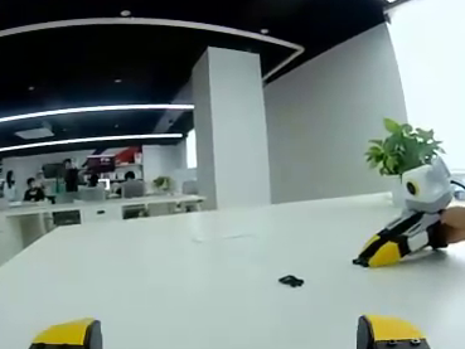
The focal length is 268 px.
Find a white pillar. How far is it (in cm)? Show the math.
Pixel: (231, 128)
Edges: (196, 129), (265, 125)
Apparent span = sqrt((265 - 196)^2 + (129 - 125)^2) = 69 px
Actual span: about 89.6 cm
Distance from the camera = focal length * actual span / apparent span = 268 * 89.6 / 69 = 348.0 cm
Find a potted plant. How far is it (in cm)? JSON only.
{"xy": [402, 149], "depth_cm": 89.2}
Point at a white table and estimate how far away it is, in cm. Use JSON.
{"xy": [184, 310], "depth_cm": 27.2}
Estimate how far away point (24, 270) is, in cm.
39.4
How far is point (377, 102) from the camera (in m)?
2.288
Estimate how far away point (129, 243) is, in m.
0.611
